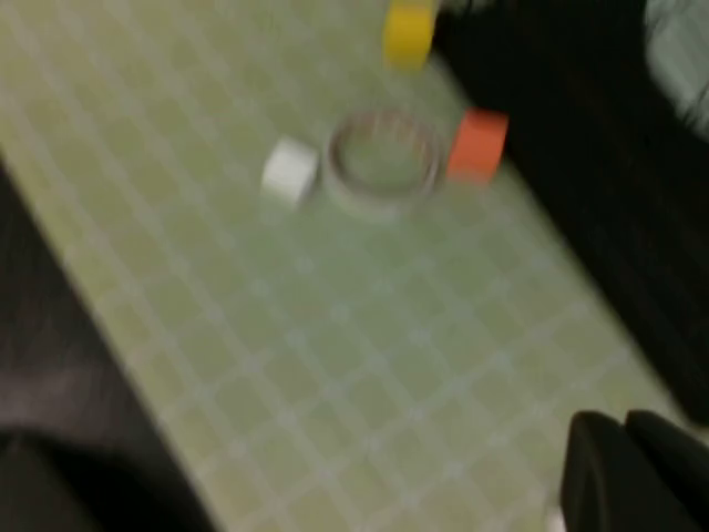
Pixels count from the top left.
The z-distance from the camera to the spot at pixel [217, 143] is 0.540 metres.
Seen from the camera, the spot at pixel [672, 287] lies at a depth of 0.515 metres.
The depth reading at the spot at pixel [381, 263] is 0.522 metres.
